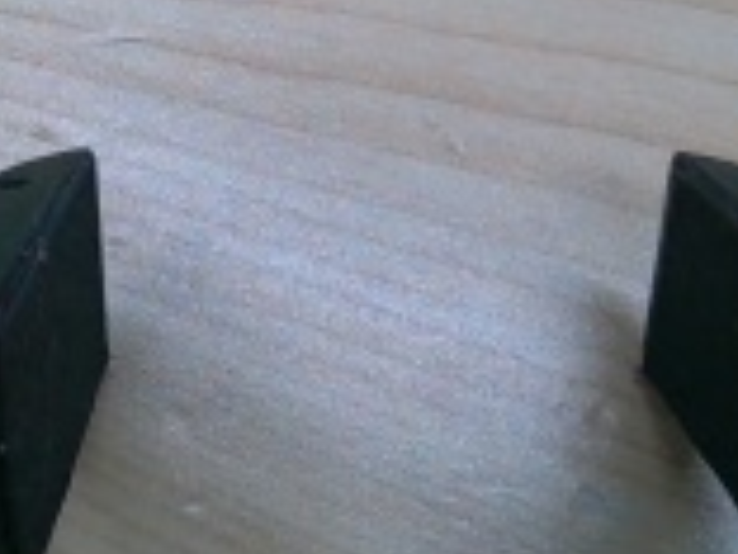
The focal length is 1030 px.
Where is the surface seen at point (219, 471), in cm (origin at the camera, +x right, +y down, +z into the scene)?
(-1.5, 1.9, 10.2)

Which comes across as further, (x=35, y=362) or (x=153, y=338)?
(x=153, y=338)

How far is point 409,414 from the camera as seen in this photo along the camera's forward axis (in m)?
0.105

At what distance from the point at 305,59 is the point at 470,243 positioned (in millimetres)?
31

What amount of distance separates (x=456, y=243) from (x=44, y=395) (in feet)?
0.166

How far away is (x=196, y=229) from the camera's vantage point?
112 millimetres

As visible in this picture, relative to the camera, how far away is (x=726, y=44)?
0.128 m

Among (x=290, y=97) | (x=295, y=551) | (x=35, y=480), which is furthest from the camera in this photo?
(x=290, y=97)

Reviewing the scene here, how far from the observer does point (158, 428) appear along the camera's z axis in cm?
10.3

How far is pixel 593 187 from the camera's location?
0.118 m

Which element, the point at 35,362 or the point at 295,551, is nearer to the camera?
the point at 35,362

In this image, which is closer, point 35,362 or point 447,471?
point 35,362

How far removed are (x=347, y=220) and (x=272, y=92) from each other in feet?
0.063

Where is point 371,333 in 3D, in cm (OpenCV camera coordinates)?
(0.0, 0.6, 10.9)

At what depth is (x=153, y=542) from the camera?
98 millimetres

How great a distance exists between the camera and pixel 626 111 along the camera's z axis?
12.2cm

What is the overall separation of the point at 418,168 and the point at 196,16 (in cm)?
3.4

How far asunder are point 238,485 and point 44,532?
0.027m

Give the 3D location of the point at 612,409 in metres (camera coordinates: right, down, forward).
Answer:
(0.024, 0.013, 0.107)

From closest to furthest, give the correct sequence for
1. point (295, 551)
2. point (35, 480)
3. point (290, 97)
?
1. point (35, 480)
2. point (295, 551)
3. point (290, 97)

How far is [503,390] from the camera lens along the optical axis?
10.7 centimetres

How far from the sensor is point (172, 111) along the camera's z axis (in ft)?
0.389

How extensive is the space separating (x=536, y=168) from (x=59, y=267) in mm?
58
